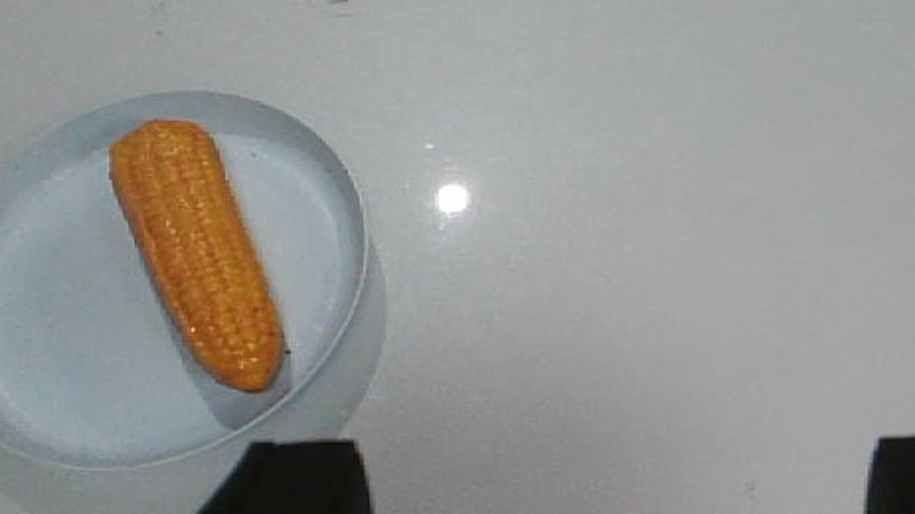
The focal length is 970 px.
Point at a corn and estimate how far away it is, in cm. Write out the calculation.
Pixel: (172, 186)
Edge pixels: (148, 123), (250, 390)
Apparent size = sqrt((250 - 148)^2 + (390 - 123)^2) = 286 px
Actual size: about 12.8 cm
Distance from the camera = focal length * actual size / apparent size = 970 * 12.8 / 286 = 43.4 cm
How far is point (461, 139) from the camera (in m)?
0.482
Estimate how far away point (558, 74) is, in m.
0.501
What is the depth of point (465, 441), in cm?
41.2
